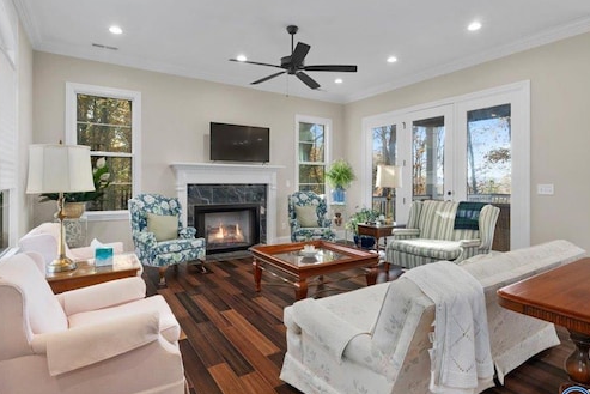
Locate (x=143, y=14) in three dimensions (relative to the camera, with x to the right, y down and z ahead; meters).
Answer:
(-1.61, -1.93, 3.51)

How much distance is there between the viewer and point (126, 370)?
5.48 ft

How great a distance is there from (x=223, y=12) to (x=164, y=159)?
2.51 metres

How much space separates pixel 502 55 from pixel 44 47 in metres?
5.86

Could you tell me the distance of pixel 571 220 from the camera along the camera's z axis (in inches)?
149

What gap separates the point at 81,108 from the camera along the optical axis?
15.1 ft

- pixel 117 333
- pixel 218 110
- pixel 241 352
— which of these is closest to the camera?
pixel 117 333

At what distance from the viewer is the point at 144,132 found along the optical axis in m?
4.96

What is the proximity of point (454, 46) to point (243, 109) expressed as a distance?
11.1 ft

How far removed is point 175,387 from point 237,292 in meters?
1.96

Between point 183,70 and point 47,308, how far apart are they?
4.28 m

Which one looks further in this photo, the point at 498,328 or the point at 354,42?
the point at 354,42

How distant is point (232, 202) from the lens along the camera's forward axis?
5711 mm

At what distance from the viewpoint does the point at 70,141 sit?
4506 millimetres

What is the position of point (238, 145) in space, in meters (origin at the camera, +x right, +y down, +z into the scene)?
(-0.94, -0.88, 5.69)

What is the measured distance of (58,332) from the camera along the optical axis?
1557mm

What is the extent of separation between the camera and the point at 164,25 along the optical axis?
3.76 metres

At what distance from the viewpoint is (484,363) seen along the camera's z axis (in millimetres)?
1478

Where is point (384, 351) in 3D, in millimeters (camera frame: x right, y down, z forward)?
(381, 648, 1480)

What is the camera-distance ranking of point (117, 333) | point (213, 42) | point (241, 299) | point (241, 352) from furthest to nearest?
point (213, 42), point (241, 299), point (241, 352), point (117, 333)

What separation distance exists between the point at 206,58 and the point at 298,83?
5.63ft

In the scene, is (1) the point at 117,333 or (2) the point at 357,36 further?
(2) the point at 357,36

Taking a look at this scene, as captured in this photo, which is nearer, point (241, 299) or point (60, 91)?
point (241, 299)
